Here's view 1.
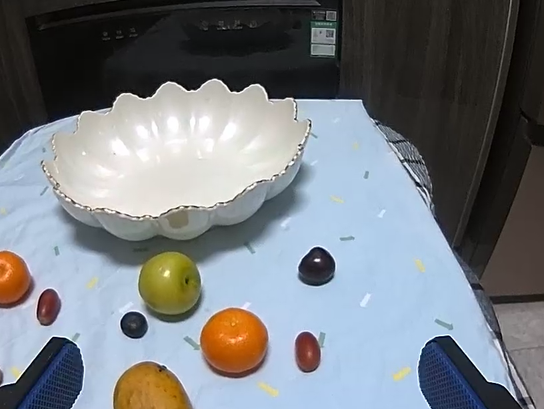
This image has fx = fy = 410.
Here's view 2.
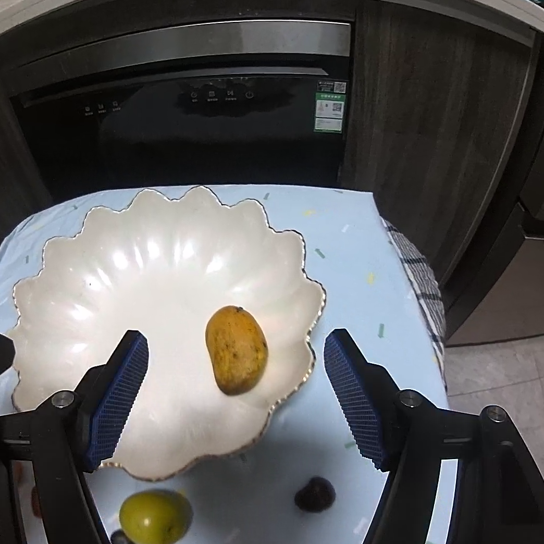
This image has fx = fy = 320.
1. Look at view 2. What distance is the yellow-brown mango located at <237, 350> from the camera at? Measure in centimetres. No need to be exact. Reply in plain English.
Looks like 24 cm.
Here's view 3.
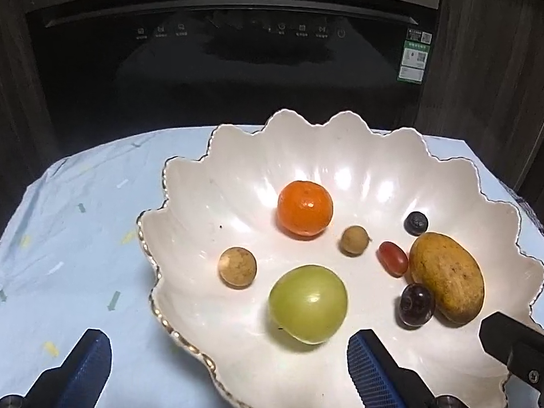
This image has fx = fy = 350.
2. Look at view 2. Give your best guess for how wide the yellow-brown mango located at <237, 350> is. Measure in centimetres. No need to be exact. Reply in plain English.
5 cm
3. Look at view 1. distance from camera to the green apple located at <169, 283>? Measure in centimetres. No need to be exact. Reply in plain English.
About 29 cm.
